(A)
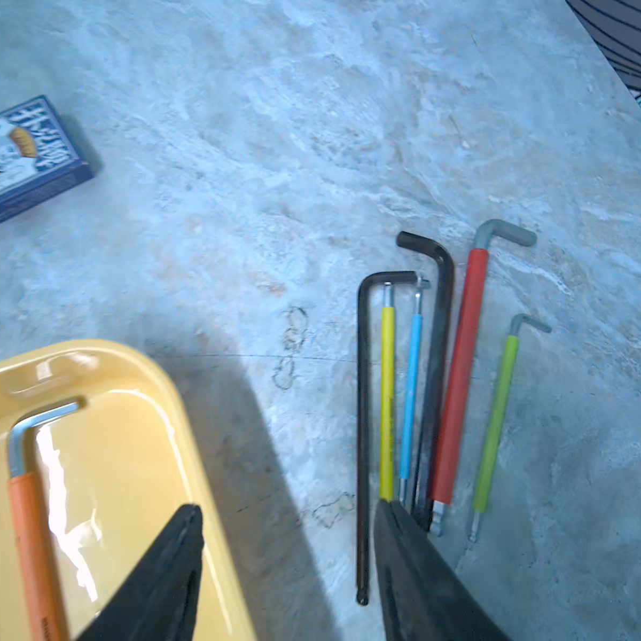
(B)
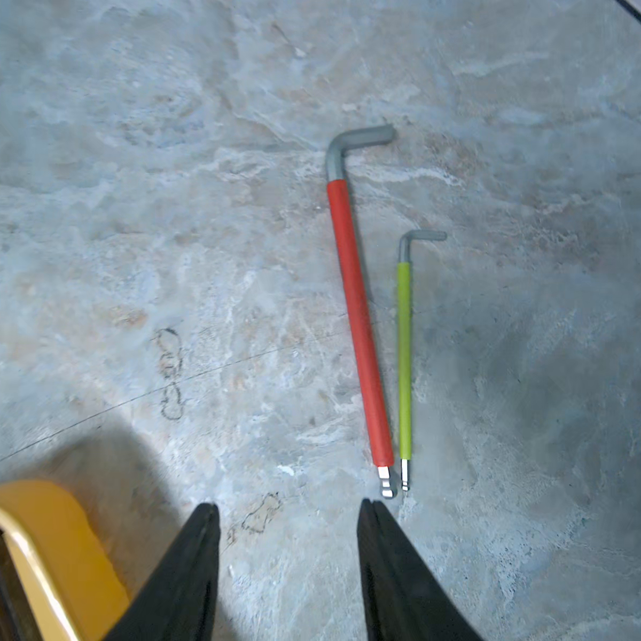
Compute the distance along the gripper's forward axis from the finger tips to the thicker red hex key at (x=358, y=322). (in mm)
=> 146
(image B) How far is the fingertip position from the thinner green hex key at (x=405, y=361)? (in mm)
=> 166
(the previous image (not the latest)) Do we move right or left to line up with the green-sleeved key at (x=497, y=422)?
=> right
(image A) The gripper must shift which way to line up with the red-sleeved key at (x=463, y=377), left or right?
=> right
